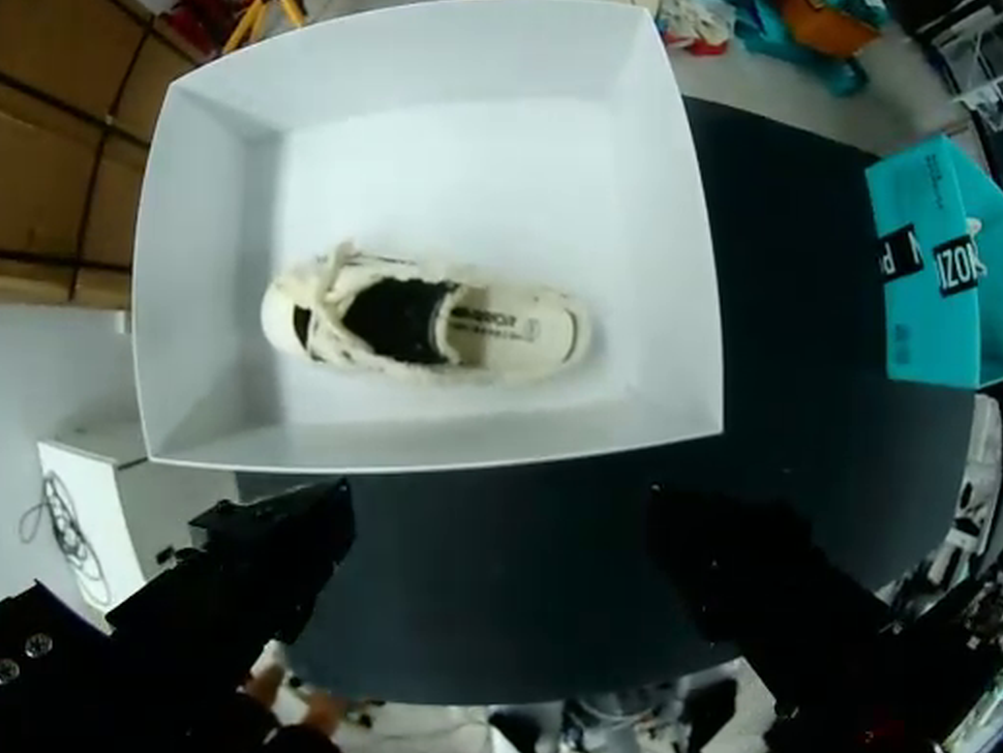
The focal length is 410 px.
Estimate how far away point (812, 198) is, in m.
0.35
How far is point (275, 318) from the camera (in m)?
0.29
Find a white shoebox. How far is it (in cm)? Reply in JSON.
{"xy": [500, 134], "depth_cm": 33.6}
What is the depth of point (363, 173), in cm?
33.5
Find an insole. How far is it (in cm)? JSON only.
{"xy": [500, 331], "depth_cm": 31.6}
